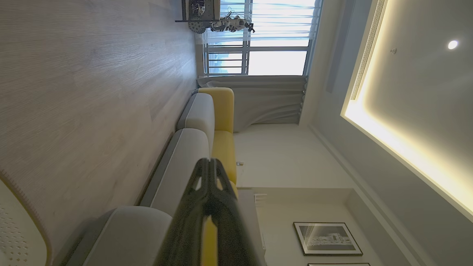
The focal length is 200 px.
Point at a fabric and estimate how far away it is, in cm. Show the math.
Pixel: (268, 98)
Edges: (252, 76), (252, 123)
Size in pixels = 123 - 76 = 47 px
Actual size ≈ 90.3 cm
Depth = focal length × actual size / size in pixels = 200 × 90.3 / 47 = 384.3 cm
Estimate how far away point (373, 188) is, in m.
2.654
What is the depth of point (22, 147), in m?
0.487
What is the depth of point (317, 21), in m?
3.372
